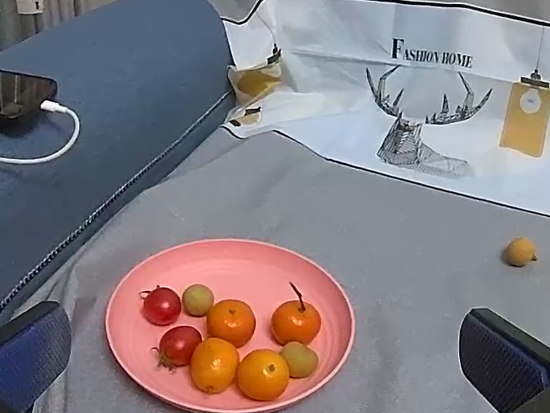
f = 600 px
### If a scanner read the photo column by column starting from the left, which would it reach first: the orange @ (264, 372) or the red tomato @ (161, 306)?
The red tomato

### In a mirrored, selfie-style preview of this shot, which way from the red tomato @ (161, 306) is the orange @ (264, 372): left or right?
Left

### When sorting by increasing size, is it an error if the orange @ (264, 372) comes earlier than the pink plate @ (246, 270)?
No

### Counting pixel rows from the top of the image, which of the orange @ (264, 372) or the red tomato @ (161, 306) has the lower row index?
The red tomato

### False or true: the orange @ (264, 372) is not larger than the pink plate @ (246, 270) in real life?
True

